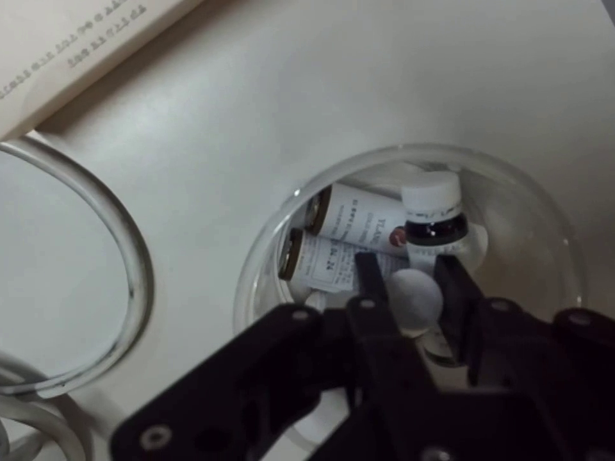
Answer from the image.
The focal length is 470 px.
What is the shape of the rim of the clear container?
Round

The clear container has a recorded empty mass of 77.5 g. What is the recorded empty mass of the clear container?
77.5 g

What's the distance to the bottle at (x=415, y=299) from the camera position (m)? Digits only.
0.162

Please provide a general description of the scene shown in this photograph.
A dark gripper reaches over a clear, round container holding several small bottles, some of which bear printed labels. The container rests on a pale surface. A light-coloured object with printed text is at the upper left, and a pale looped cord or tube is at the left.

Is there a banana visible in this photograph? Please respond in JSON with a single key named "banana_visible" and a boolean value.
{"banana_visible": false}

